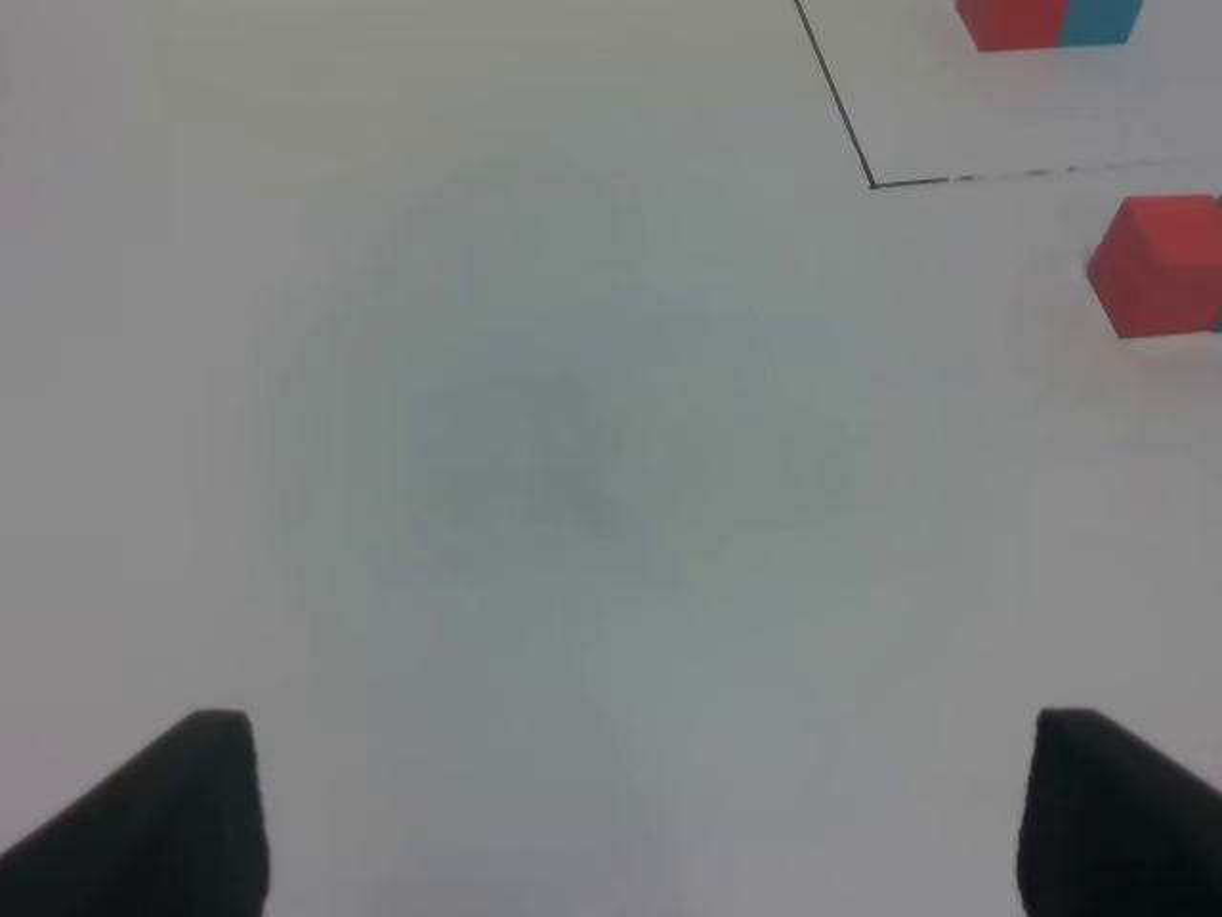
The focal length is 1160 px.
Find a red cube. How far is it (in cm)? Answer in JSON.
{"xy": [1159, 266], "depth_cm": 45.6}
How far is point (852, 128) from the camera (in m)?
0.565
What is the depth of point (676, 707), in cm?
37.9
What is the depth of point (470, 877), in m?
0.345
